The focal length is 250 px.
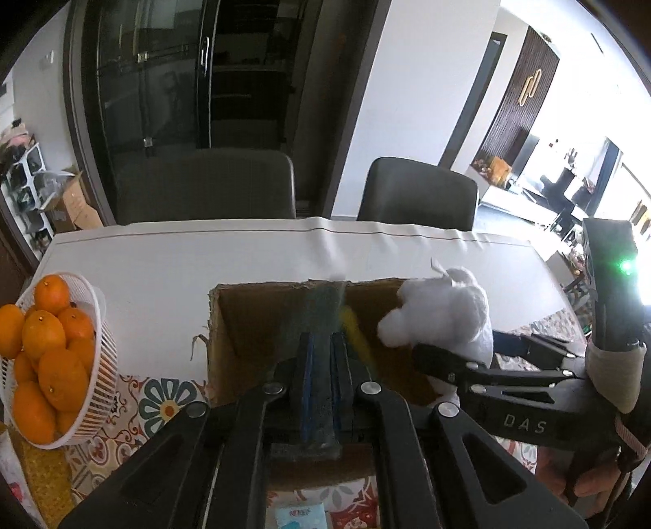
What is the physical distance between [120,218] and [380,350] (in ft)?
1.75

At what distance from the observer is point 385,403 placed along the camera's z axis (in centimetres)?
6.9

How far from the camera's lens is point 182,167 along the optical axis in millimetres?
378

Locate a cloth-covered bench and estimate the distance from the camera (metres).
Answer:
(252, 252), 0.411 metres

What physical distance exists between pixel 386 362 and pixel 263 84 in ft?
10.02

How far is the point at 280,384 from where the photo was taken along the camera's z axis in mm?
80

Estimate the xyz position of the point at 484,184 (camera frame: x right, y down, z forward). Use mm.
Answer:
(1641, -940, 2027)

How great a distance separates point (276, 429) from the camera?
6.4 centimetres

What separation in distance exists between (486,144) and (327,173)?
78.61 inches

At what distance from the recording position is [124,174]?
34.3cm

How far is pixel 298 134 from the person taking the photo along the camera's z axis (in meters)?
1.31

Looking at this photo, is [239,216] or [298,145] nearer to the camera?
[239,216]

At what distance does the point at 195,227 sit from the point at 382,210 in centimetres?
40.1

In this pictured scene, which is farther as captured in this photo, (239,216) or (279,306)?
(239,216)

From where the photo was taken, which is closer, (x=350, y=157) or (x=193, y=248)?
(x=193, y=248)

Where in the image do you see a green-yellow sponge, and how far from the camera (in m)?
[326, 313], 0.145 m

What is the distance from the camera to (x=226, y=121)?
2.46 meters

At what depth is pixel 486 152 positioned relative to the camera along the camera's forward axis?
81.50 inches

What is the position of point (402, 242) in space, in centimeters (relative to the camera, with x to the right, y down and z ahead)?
(16.8, -7.2, 50.3)
